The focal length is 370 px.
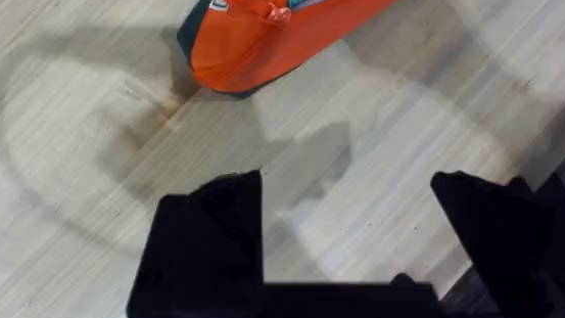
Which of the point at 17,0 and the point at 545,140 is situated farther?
the point at 545,140

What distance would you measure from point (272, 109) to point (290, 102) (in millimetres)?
19

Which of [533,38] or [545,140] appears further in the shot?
[545,140]

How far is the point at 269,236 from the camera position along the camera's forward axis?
0.36 m

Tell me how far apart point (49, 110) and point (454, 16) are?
380mm

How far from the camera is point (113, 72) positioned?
0.29 metres

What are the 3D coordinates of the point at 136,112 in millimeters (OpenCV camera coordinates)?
(-120, -38, 299)

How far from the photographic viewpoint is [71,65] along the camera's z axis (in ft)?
0.91

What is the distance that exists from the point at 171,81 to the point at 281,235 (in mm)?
176

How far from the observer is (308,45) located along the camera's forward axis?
10.87 inches

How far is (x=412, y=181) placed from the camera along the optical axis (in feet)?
1.31

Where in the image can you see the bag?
(287, 27)

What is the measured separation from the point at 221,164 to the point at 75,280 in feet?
0.52

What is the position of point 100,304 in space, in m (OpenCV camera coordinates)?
(-0.159, 0.127, 0.319)

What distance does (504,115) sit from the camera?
423 mm

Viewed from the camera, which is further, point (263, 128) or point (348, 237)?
point (348, 237)

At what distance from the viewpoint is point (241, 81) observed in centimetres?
27.6

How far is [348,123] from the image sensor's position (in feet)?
1.19
